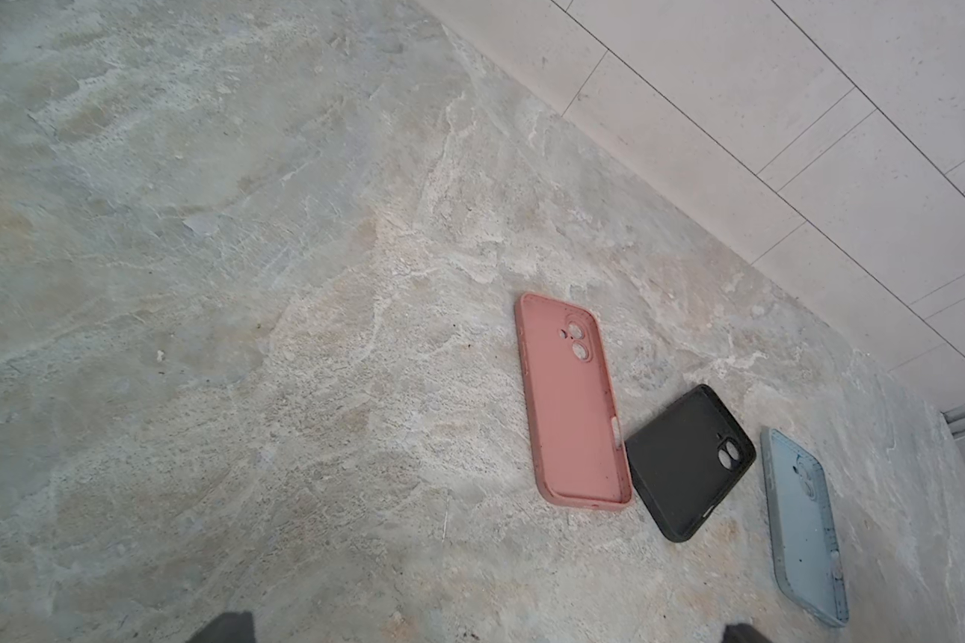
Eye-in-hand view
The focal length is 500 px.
With respect to the fingers, the phone at (579, 454) is located on the right.
The gripper's remaining advance to be level with the phone at (579, 454) is 21.0 centimeters.
Measured at the fingertips, my distance to the black case at (684, 482) is 32.4 centimeters.
